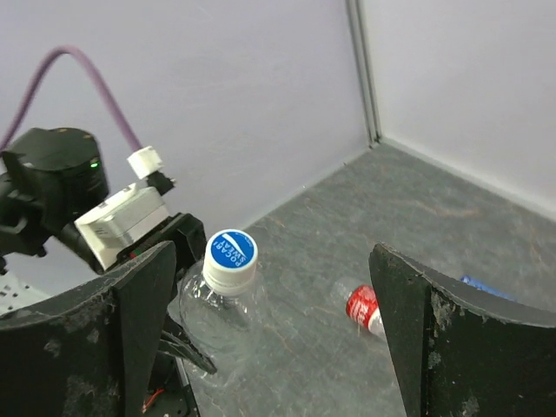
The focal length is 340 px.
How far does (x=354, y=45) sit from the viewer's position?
2.760 ft

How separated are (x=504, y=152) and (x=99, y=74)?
78.9cm

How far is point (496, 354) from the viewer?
6.5 centimetres

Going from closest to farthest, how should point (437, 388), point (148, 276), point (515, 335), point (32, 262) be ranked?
point (515, 335) → point (437, 388) → point (148, 276) → point (32, 262)

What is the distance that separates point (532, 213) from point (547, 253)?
0.095 meters

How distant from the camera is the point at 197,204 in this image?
2.798 ft

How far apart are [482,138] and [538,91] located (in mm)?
148

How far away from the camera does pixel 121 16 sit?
1.982ft

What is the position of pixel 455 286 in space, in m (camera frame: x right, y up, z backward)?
(0.050, -0.021, -0.095)

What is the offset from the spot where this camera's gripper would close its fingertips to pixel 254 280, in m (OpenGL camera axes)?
(-0.011, -0.026, -0.060)

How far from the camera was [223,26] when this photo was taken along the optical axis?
2.266 ft

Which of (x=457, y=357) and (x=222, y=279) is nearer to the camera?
(x=457, y=357)

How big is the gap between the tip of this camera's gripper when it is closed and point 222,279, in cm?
5.5

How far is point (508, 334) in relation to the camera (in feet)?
0.203

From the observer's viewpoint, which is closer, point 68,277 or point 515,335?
point 515,335

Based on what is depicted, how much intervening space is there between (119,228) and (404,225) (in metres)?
0.614

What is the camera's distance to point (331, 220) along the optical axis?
0.789m

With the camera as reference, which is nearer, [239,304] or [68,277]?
[239,304]

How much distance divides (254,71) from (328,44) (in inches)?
8.00

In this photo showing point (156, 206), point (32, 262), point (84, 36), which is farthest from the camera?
point (32, 262)

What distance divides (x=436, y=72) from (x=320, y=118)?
30.0cm

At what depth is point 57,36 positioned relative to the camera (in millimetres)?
576

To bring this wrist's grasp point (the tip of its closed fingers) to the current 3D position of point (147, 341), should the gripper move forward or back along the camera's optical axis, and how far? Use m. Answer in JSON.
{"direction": "back", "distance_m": 0.033}

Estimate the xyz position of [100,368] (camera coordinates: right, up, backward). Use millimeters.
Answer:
(-45, -40, -85)

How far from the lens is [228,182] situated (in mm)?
863

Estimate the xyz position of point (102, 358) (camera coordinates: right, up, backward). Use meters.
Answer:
(-0.045, -0.038, -0.086)

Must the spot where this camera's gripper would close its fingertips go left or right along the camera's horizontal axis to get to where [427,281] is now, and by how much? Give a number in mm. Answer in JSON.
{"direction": "right", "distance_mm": 45}
